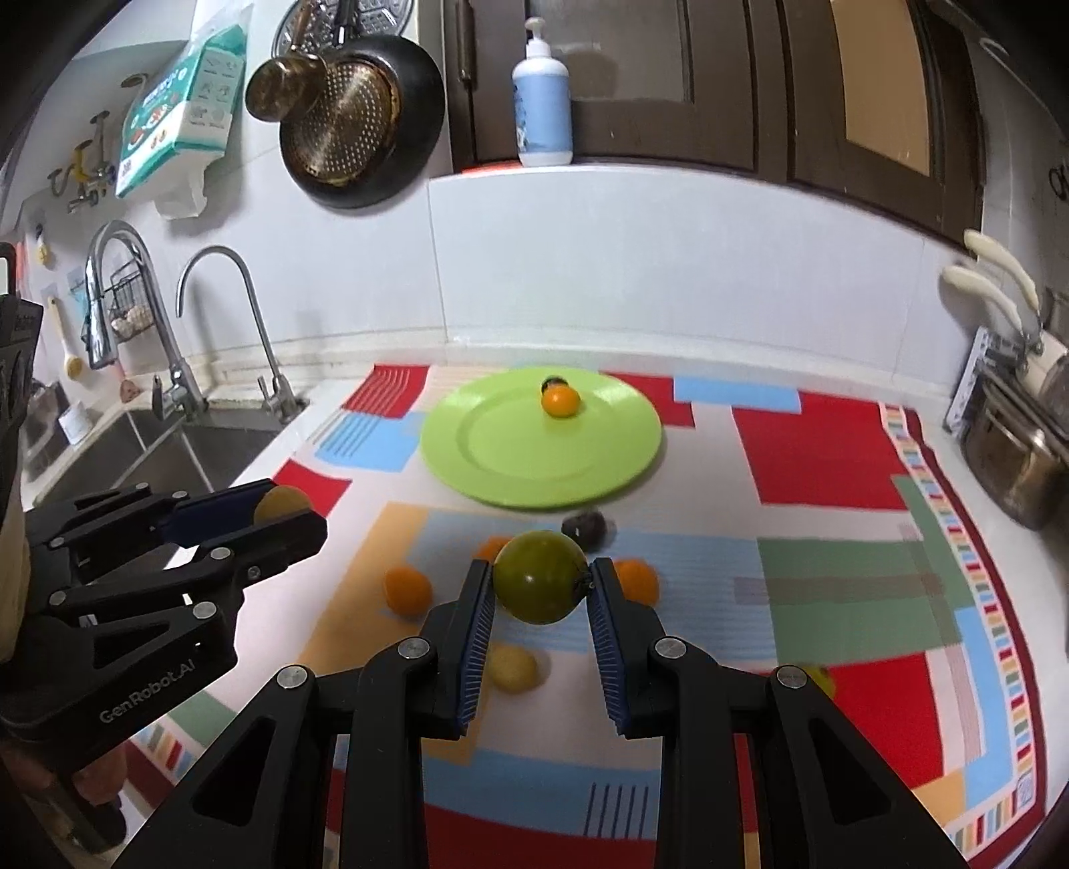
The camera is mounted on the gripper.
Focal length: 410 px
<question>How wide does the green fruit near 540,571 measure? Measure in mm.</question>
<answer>Around 26 millimeters.</answer>
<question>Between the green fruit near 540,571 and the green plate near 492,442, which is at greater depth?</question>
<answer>The green plate.</answer>
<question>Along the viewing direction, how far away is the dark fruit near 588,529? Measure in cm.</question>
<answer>Around 26.5 centimeters.</answer>
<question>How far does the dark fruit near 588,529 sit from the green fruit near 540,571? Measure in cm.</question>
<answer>Around 16.1 centimeters.</answer>
